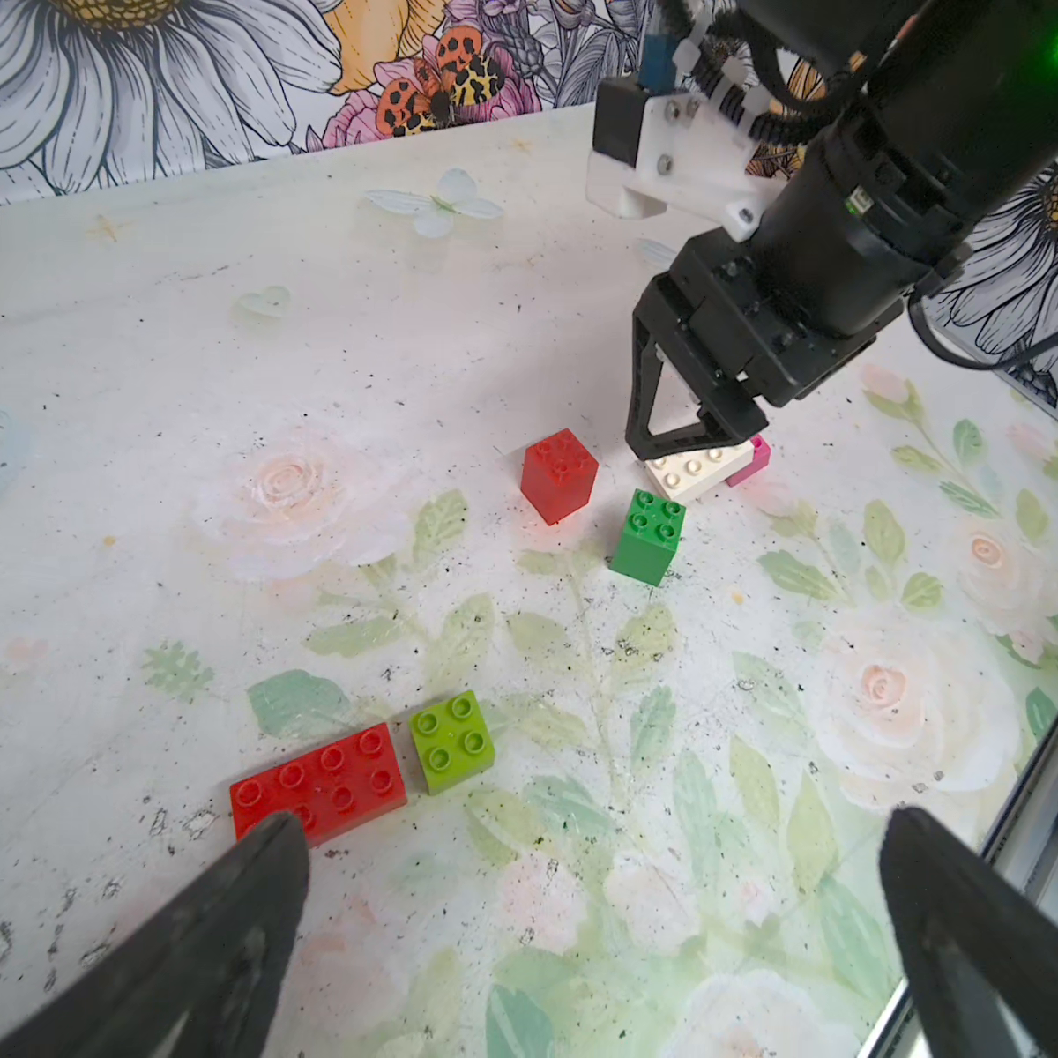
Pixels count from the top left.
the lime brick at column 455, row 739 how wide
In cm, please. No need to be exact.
3 cm
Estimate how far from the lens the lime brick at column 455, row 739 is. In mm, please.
264 mm
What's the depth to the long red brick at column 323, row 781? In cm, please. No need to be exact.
25 cm
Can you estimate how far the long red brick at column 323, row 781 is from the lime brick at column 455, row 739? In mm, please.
54 mm
